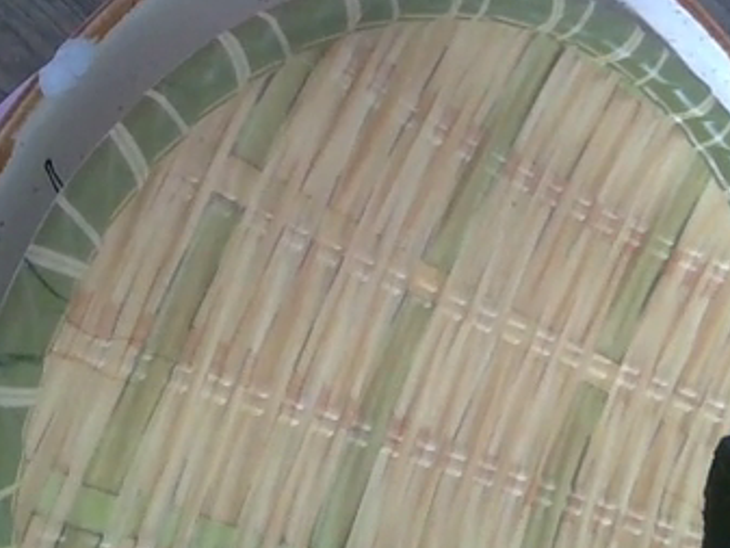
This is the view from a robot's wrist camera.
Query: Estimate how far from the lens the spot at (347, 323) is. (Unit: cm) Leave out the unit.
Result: 15.1
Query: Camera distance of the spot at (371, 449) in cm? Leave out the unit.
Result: 15.7
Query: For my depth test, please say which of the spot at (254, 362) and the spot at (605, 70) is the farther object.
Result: spot at (605, 70)
